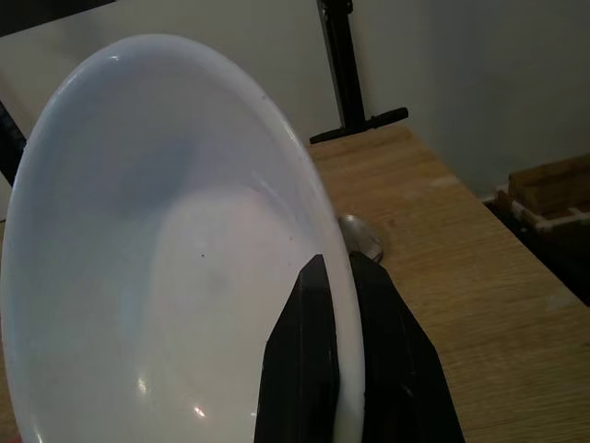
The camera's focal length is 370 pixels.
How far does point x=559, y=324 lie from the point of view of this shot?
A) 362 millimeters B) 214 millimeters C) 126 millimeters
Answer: B
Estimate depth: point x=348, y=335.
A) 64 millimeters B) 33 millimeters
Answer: A
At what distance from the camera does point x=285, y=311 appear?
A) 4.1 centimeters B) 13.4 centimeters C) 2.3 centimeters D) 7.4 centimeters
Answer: D
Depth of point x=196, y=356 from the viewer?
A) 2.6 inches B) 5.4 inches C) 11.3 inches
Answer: B
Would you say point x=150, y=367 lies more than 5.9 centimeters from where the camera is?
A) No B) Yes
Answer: B
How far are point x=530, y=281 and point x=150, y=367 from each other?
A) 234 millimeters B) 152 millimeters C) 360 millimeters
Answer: A
